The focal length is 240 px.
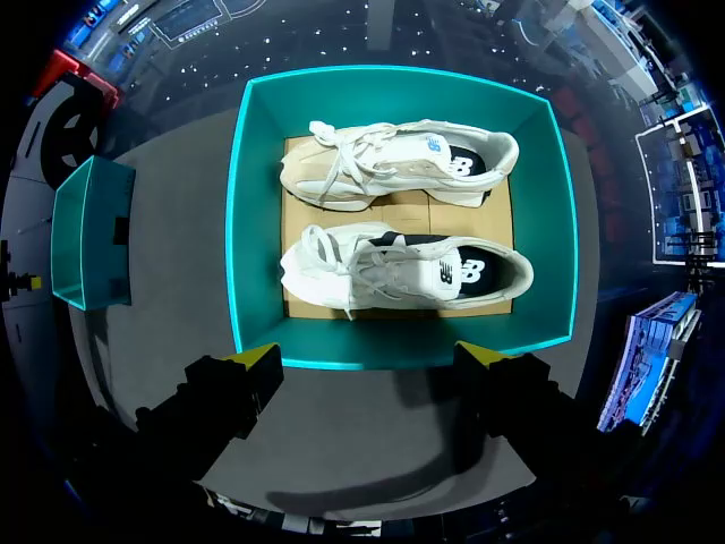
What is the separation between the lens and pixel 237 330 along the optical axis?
19.3 centimetres

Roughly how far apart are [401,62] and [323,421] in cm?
65.2

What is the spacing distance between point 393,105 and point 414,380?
15.49 inches

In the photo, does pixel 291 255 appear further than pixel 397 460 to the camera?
No

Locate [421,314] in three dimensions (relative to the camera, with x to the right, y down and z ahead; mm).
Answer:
(76, 75, 326)

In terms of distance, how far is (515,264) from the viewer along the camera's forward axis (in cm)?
22.7

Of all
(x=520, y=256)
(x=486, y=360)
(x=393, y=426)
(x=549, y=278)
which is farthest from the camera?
(x=393, y=426)

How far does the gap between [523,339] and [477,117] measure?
0.949 feet

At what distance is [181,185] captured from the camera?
1.075 feet

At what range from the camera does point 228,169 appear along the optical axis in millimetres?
329

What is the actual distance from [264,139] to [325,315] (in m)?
0.250

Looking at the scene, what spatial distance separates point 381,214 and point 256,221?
0.165 metres

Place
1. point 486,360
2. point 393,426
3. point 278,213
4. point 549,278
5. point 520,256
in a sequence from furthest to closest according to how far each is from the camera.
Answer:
1. point 393,426
2. point 278,213
3. point 549,278
4. point 520,256
5. point 486,360

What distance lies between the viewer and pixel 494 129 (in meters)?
0.288

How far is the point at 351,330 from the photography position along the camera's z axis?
28.3cm

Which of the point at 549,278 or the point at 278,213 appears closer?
the point at 549,278

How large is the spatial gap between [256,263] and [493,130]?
37.4 cm

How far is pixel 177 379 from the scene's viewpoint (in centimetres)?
33.3

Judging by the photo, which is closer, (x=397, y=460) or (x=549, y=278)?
(x=549, y=278)

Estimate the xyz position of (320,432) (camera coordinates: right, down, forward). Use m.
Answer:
(-0.084, 0.303, 0.339)

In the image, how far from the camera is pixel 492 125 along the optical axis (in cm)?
27.6

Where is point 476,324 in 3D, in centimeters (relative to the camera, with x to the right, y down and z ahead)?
(14.3, 8.5, 28.7)

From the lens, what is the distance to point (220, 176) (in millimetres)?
329
